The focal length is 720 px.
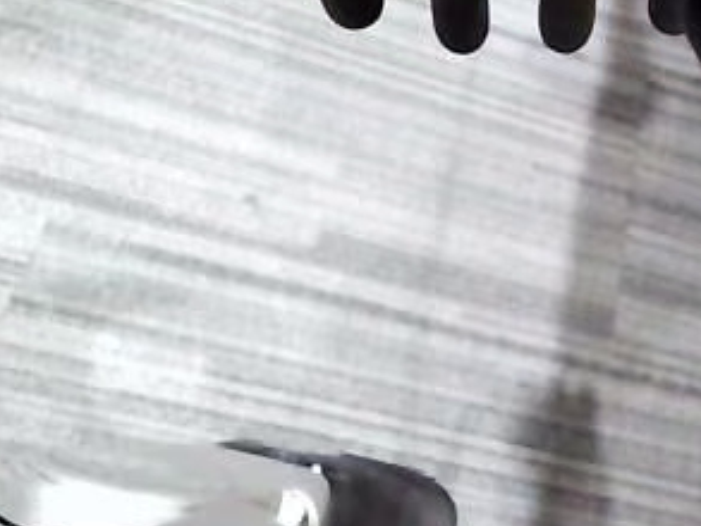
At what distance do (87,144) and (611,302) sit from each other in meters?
0.441

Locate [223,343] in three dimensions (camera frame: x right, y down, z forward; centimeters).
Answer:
(-8.9, 5.9, 58.5)

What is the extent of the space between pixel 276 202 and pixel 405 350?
0.160m

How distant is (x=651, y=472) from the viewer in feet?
1.836

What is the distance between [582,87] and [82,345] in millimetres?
469

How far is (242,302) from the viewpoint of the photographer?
0.594 m

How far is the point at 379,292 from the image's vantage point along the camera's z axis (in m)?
0.599

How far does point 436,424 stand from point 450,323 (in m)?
0.080

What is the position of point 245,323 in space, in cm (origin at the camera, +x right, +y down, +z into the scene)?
(-7.5, 4.5, 58.9)

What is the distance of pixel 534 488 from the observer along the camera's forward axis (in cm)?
55.9

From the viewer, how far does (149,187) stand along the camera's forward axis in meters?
0.619

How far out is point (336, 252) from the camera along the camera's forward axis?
1.993 feet

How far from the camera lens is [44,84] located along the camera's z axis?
25.23 inches

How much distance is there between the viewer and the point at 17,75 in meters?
0.642

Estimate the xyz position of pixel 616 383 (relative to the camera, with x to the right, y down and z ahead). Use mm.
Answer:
(220, 103, 579)

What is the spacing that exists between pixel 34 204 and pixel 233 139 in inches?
5.78

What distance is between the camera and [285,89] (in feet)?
2.125

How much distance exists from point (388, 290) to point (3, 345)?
10.47 inches
